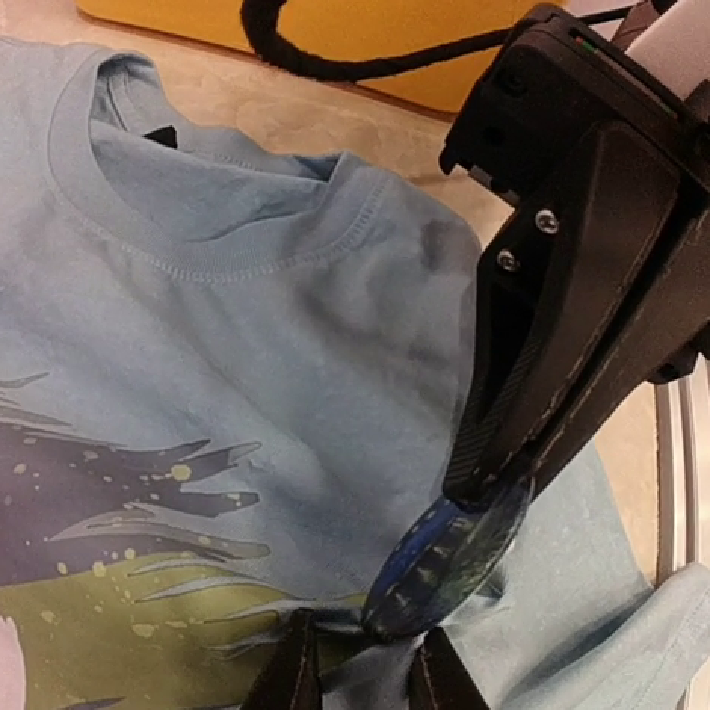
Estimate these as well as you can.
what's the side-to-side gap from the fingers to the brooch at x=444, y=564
1.5 centimetres right
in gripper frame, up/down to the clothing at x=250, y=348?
1.1 centimetres up
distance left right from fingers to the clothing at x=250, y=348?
3.7 centimetres left
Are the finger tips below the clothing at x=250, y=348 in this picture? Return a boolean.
true
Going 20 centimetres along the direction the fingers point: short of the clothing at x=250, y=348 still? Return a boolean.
false
